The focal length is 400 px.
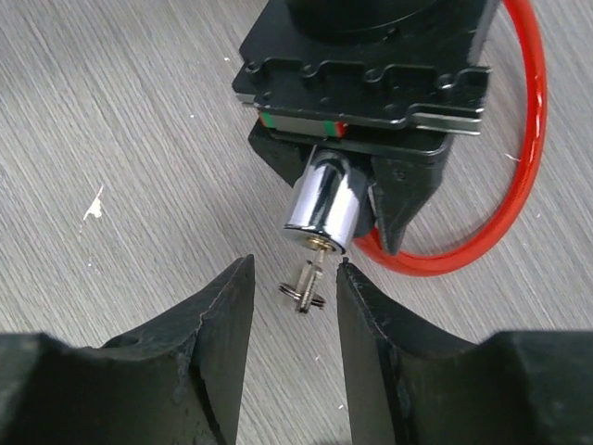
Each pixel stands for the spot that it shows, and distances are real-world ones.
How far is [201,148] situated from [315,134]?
14.5cm

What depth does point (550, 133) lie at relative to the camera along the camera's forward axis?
29.9cm

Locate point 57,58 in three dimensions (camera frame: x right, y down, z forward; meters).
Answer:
(-0.150, -0.103, 0.251)

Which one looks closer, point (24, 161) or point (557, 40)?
point (24, 161)

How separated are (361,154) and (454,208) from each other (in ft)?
0.570

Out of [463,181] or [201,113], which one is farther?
[463,181]

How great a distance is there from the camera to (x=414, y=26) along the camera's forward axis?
0.114 meters

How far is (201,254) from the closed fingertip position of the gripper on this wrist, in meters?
0.118

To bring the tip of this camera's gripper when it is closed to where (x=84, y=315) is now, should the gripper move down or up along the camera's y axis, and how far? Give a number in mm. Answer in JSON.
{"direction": "down", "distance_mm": 38}

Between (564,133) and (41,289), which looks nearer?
(41,289)

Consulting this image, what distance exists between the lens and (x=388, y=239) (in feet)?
0.574

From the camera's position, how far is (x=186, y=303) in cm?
10.0

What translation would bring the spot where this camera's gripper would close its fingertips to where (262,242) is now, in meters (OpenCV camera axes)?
(-0.020, -0.005, 0.109)

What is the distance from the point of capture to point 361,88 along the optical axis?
0.118 m

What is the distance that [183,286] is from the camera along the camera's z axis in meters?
0.249

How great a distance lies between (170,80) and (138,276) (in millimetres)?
127

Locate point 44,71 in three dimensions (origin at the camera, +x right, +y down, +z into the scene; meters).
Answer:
(-0.157, -0.094, 0.249)

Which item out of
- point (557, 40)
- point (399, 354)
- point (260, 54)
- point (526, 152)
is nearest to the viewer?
point (399, 354)

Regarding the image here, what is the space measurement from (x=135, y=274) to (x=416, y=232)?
0.607 ft

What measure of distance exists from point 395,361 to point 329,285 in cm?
20.3

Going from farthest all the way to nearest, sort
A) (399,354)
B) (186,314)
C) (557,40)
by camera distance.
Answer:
1. (557,40)
2. (186,314)
3. (399,354)

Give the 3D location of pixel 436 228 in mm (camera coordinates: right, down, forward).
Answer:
(98, 4, 277)

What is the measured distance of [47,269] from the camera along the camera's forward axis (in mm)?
238

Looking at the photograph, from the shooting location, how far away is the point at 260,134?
148mm

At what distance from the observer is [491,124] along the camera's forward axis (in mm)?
292

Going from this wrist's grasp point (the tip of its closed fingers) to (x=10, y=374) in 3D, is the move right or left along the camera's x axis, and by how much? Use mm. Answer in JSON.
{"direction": "left", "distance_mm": 21}

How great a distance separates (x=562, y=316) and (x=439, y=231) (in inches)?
4.40
